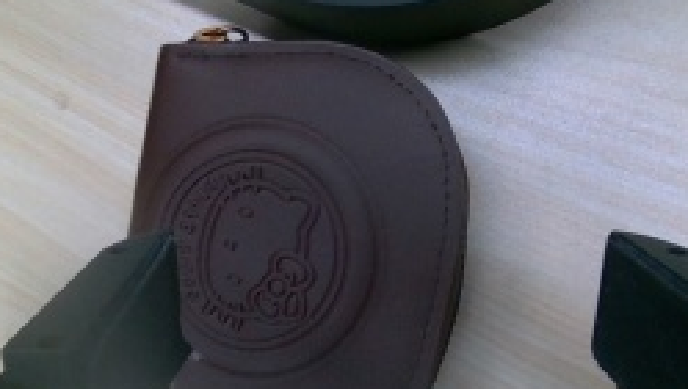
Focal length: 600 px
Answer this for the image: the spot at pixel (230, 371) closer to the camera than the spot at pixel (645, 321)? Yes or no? No
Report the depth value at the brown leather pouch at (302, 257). 14.0 cm
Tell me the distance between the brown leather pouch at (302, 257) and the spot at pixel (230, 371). 3.3 cm
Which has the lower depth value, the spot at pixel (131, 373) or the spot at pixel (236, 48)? The spot at pixel (131, 373)
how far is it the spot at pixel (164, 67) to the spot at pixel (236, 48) 2.1 cm
